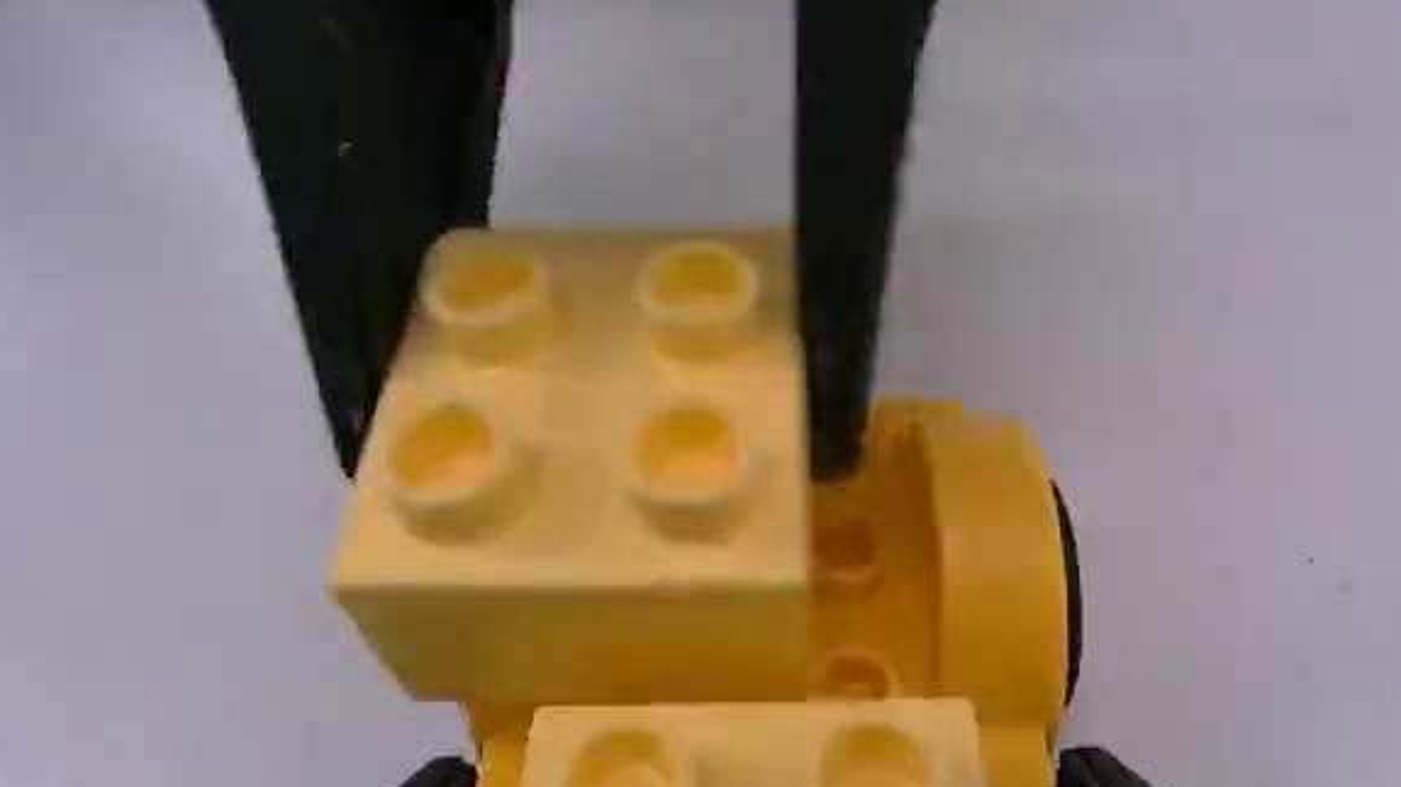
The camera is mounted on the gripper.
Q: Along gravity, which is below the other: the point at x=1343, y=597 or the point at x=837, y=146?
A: point at x=1343, y=597
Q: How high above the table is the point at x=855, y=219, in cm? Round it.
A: 6
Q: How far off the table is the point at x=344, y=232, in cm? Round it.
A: 6
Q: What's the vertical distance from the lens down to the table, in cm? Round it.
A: 10
